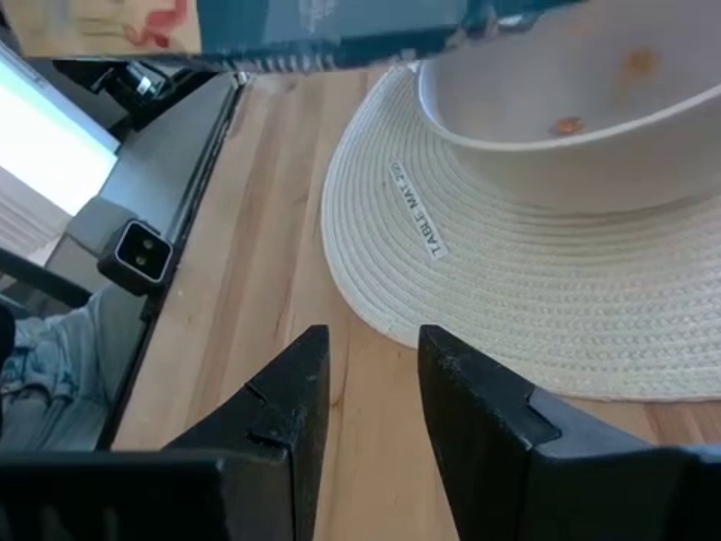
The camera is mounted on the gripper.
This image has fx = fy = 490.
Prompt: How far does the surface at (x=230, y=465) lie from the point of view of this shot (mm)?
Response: 37 mm

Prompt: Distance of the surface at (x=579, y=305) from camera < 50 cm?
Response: yes

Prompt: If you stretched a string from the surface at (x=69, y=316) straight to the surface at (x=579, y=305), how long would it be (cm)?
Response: 77.1 cm

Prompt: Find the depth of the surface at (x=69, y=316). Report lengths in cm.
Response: 74.1 cm

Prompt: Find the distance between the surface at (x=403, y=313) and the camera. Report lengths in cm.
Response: 24.0 cm

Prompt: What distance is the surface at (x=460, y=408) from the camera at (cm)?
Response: 8.1 cm

